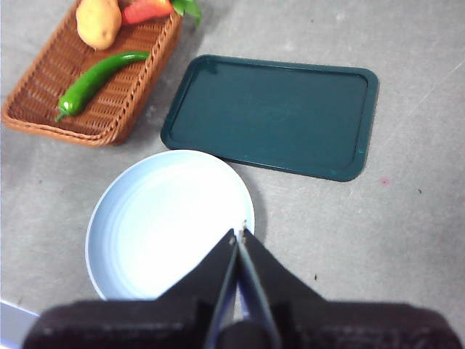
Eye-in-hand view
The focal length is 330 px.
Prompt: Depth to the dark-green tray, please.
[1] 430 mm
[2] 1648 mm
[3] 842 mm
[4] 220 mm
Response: 1

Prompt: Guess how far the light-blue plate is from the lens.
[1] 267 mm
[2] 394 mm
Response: 2

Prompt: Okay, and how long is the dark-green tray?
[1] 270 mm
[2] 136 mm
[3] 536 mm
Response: 1

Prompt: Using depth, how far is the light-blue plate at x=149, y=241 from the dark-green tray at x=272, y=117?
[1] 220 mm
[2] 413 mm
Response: 1

